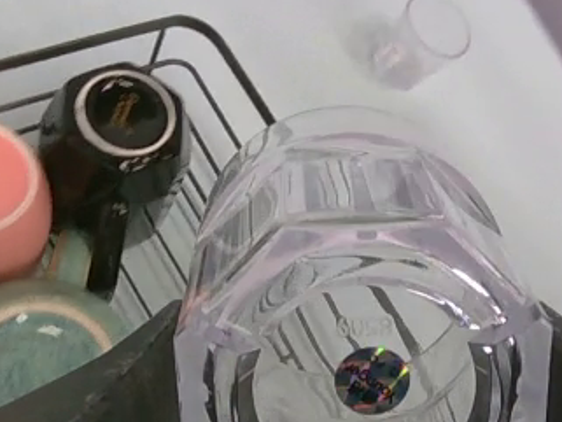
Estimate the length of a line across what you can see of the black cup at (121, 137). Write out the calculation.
Real size ≈ 9.5 cm
Endpoints: (62, 227), (159, 81)
Size in the image = √((159 − 62)² + (227 − 81)²) = 175 px
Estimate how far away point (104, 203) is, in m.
0.35
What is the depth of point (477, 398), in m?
0.12
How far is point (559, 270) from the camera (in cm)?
63.6
